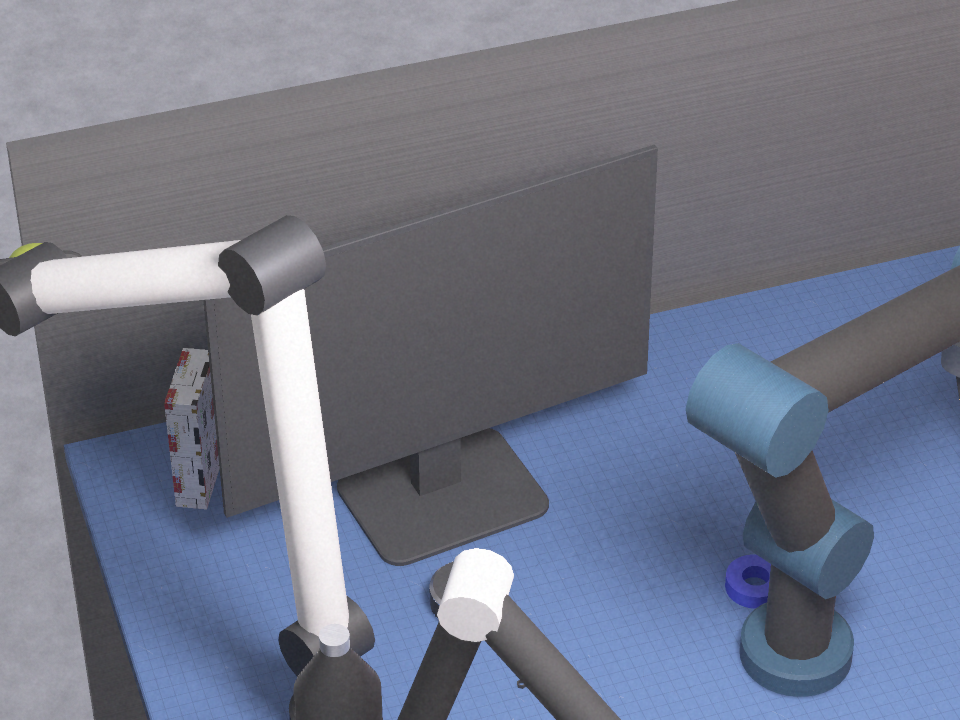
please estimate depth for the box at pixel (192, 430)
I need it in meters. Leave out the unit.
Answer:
3.10
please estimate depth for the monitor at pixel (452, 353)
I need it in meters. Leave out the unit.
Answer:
3.05
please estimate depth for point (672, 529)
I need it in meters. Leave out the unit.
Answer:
3.16
